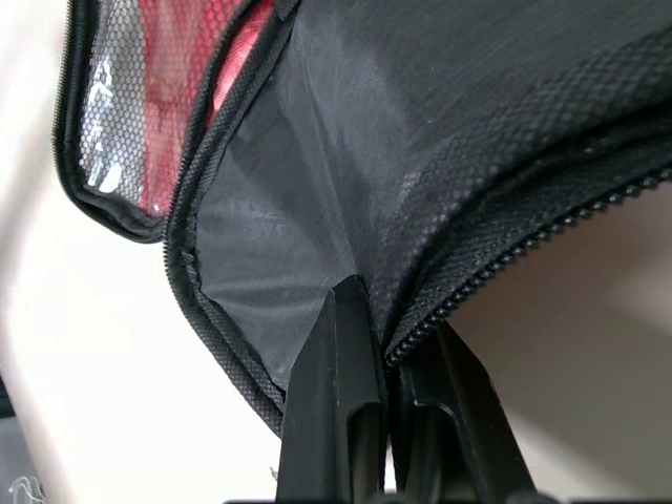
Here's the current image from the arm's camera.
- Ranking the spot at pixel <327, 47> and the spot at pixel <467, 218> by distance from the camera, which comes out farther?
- the spot at pixel <327, 47>
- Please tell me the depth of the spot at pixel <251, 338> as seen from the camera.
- 120 millimetres
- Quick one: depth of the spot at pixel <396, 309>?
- 70 millimetres
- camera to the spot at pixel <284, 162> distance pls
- 129 millimetres
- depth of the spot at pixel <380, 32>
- 108 millimetres
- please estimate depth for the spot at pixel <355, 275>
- 94 millimetres
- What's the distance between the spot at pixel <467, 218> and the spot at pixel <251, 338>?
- 79 millimetres
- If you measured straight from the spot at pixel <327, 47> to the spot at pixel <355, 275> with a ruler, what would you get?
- 71 millimetres
